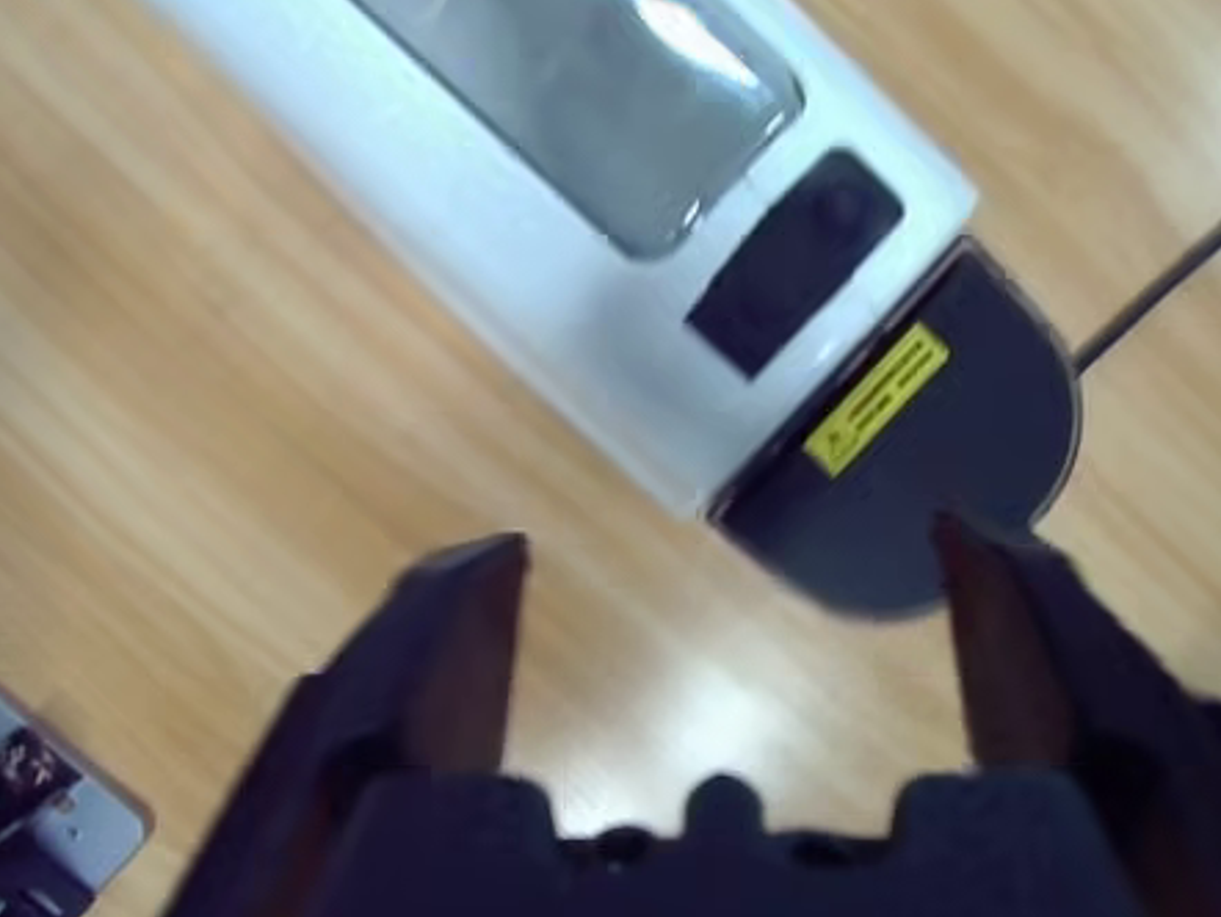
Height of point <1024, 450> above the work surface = 16.7 centimeters
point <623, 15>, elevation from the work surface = 21.4 centimeters
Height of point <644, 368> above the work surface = 20.5 centimeters
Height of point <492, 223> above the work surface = 20.5 centimeters
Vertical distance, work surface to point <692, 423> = 20.3 centimeters
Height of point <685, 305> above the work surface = 21.4 centimeters
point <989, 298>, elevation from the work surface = 16.7 centimeters
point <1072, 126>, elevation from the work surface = 0.0 centimeters
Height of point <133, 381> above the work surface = 0.0 centimeters
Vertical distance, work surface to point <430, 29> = 21.4 centimeters
